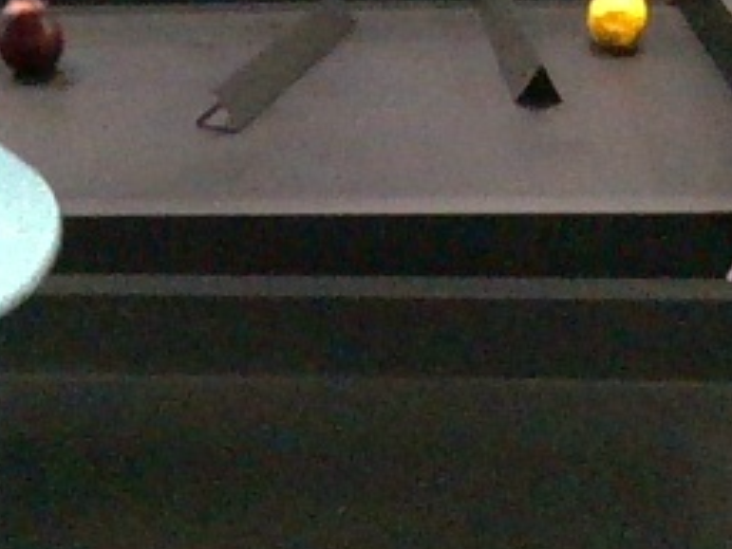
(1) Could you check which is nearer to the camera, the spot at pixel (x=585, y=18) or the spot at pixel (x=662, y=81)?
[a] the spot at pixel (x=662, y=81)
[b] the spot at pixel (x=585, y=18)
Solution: [a] the spot at pixel (x=662, y=81)
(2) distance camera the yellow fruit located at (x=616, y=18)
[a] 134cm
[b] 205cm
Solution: [a] 134cm
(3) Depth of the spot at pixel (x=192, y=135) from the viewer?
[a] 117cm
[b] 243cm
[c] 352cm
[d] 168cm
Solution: [a] 117cm
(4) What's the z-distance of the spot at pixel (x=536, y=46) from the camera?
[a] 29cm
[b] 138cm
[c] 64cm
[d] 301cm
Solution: [b] 138cm
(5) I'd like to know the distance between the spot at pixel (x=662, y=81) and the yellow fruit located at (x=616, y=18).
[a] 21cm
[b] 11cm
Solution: [b] 11cm
